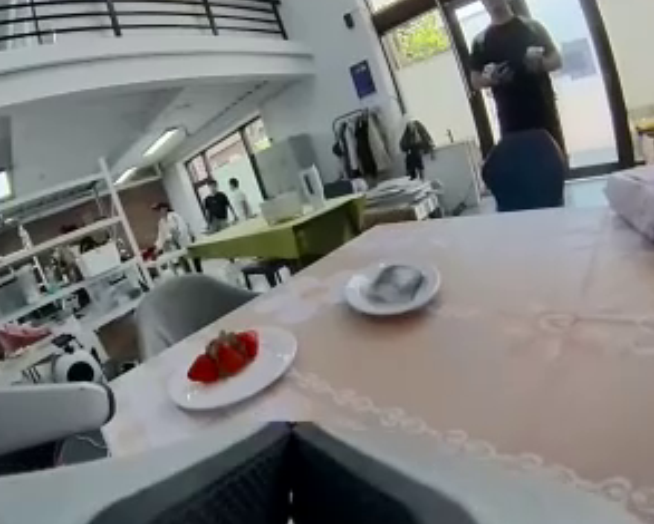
<question>Can you tell how far the spot at pixel (202, 384) is from the camera? (in centimetres) Roughly is fine. Say it as you would aloud.</question>
<answer>thirty-four centimetres</answer>
<question>As seen in the photo, which lies farther from the camera: the spot at pixel (327, 192) or the spot at pixel (54, 152)?</question>
<answer>the spot at pixel (54, 152)</answer>
<question>Tell me the distance from the viewpoint to the spot at pixel (385, 215). (in centimetres) Roughly is fine. Say it as you would aloud.</question>
<answer>three hundred thirty-nine centimetres</answer>
<question>how far between the spot at pixel (385, 215) and the spot at pixel (367, 12)
(in centimetres) Roughly is fine. Say it as you would aloud.</question>
<answer>two hundred ninety-one centimetres</answer>
<question>The spot at pixel (431, 96): less than 970 centimetres from camera? Yes or no?</question>
<answer>yes</answer>
<question>Which would the camera see as farther away: the spot at pixel (367, 12) or the spot at pixel (268, 364)?</question>
<answer>the spot at pixel (367, 12)</answer>
